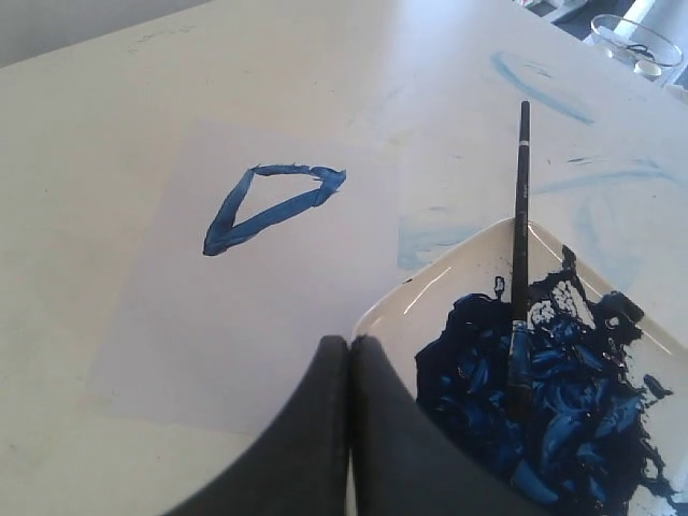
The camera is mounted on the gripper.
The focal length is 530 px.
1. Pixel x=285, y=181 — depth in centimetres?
48.5 cm
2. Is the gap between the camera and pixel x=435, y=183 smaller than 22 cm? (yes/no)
No
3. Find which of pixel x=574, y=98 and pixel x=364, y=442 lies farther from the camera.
Pixel x=574, y=98
